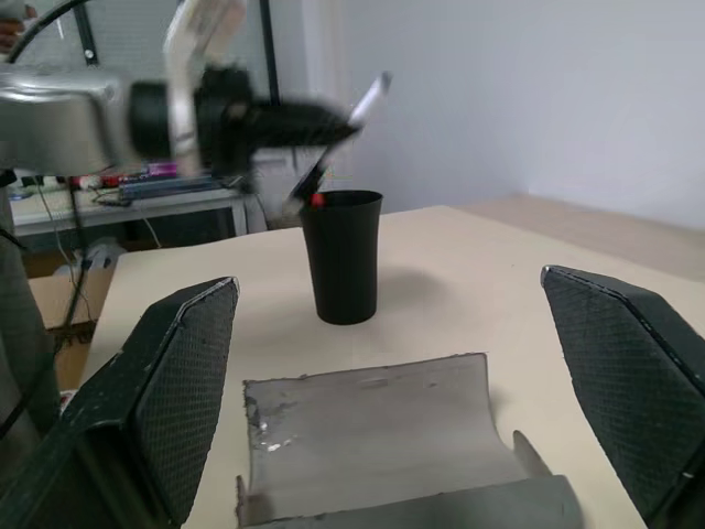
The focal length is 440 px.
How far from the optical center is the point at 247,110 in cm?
27.0

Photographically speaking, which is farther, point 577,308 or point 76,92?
point 76,92

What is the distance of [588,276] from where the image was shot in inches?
3.38

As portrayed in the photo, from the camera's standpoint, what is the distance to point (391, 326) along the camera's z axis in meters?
0.401

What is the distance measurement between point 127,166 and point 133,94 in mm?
49

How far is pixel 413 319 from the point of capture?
41.3cm

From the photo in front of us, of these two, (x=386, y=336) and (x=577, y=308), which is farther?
(x=386, y=336)

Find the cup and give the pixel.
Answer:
(343, 256)

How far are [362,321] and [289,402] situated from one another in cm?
16.8

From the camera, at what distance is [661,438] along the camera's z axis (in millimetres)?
64

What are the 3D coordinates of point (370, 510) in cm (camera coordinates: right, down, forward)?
(1.0, 10.8, 18.4)

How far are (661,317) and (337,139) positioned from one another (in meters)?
0.249

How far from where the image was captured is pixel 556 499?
185 mm

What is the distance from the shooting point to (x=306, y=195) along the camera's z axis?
1.152 ft

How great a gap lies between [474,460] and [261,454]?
0.120m

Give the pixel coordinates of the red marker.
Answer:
(315, 198)

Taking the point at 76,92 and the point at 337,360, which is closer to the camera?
the point at 76,92

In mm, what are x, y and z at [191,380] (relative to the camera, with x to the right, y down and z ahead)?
(-26, 20, 72)

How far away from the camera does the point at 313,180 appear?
1.090 feet
